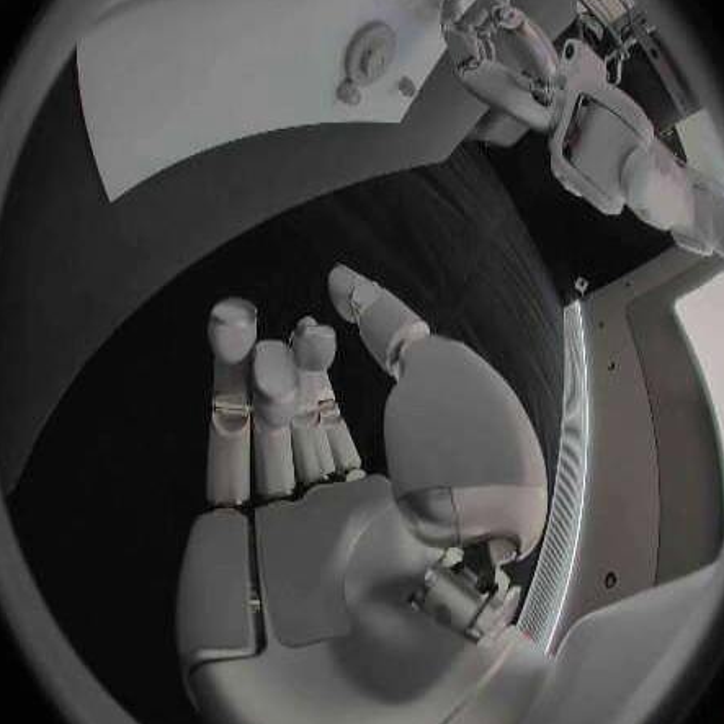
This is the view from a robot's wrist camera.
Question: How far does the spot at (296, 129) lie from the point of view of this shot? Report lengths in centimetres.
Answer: 18.4 cm

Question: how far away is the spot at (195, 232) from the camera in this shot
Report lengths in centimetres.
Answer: 18.9 cm

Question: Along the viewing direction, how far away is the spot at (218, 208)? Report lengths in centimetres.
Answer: 19.3 cm

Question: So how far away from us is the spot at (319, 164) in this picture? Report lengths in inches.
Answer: 10.5 in

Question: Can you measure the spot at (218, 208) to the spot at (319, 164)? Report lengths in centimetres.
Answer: 15.5 cm

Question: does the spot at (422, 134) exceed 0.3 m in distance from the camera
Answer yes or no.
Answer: Yes

